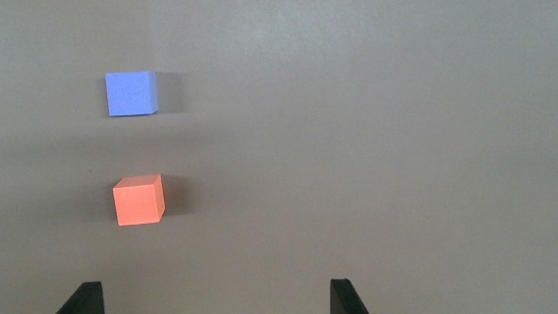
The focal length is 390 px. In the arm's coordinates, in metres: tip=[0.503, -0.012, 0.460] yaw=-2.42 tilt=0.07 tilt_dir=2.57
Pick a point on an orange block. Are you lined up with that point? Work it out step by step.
Orange block: at (139, 204)
Spot straight below the gripper: (227, 130)
Offset right in the picture ≈ -0.133 m
Offset up in the picture ≈ -0.099 m
Picture right, in the arm's axes = (cos(yaw), sin(yaw)) = (cos(-2.42), sin(-2.42)) = (-0.751, -0.661)
Picture up, in the arm's axes = (-sin(yaw), cos(yaw)) = (0.661, -0.751)
Move = offset right × picture right + offset up × picture up = -0.133 × (-0.751, -0.661) + (-0.099) × (0.661, -0.751) = (0.034, 0.162) m
Goal = tip + move = (0.503, -0.012) + (0.034, 0.162) = (0.537, 0.150) m
Length of the move = √(0.034² + 0.162²) = 0.166 m
Lined up (within 0.02 m)? 0.166 ≥ 0.02, so no
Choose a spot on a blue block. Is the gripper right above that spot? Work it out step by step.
Blue block: at (131, 89)
Spot straight below the gripper: (227, 130)
Offset right in the picture ≈ -0.133 m
Offset up in the picture ≈ 0.071 m
Picture right, in the arm's axes = (cos(yaw), sin(yaw)) = (cos(-2.42), sin(-2.42)) = (-0.751, -0.661)
Picture up, in the arm's axes = (-sin(yaw), cos(yaw)) = (0.661, -0.751)
Move = offset right × picture right + offset up × picture up = -0.133 × (-0.751, -0.661) + 0.071 × (0.661, -0.751) = (0.147, 0.035) m
Goal = tip + move = (0.503, -0.012) + (0.147, 0.035) = (0.650, 0.023) m
Length of the move = √(0.147² + 0.035²) = 0.151 m
Lined up (within 0.02 m)? 0.151 ≥ 0.02, so no
